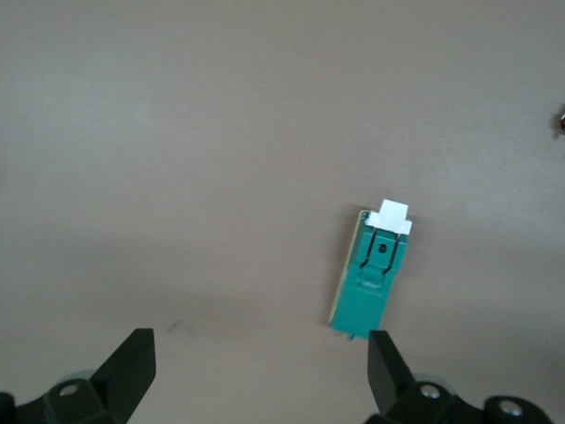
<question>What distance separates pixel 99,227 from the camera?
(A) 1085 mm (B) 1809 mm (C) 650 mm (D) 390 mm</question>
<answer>D</answer>
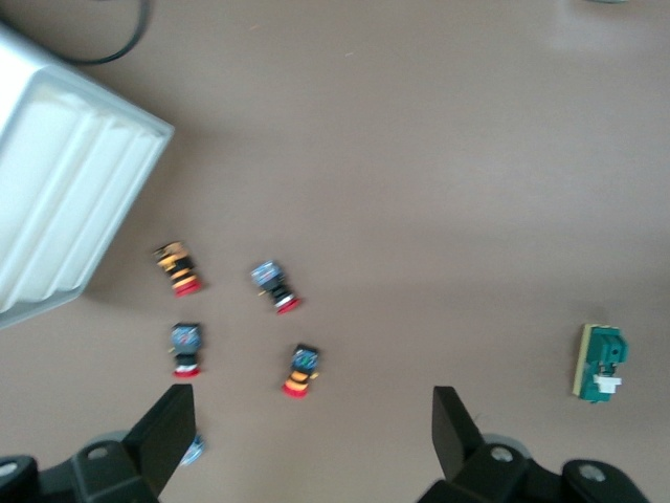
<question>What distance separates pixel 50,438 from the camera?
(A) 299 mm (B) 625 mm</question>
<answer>B</answer>
